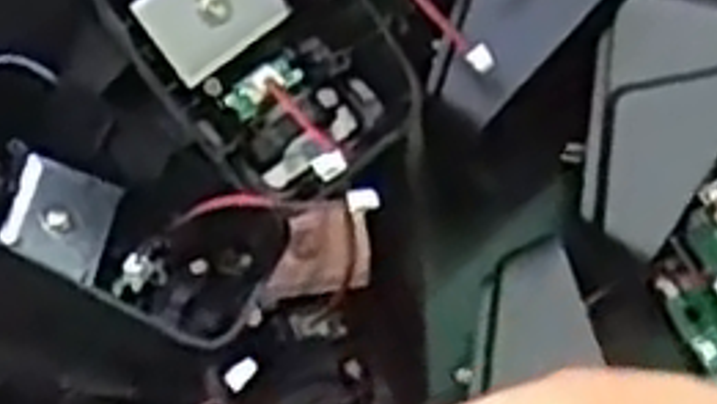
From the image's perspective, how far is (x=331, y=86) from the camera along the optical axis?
1.027 feet

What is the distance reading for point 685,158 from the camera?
1.092 ft

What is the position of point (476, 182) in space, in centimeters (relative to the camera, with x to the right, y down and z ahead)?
(2.7, -0.4, 36.2)

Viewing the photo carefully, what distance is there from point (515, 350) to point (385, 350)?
0.03 meters

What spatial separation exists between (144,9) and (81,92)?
0.02 meters

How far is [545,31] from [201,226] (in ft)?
0.28

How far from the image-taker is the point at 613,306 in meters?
0.36

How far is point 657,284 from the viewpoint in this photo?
0.36 m

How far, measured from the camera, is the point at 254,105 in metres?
0.31

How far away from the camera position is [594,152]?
1.116 ft

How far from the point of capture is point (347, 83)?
1.032ft

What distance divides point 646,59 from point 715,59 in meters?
0.01

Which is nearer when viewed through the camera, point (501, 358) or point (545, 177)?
point (501, 358)

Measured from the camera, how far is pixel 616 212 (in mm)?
332

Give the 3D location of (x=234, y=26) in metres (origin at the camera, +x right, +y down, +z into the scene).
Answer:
(-0.024, -0.035, 0.308)

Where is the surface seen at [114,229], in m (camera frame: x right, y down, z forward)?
(-0.049, 0.005, 0.309)

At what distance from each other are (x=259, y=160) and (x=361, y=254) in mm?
42

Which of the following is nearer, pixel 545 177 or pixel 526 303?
pixel 526 303

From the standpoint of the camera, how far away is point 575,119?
1.154 feet
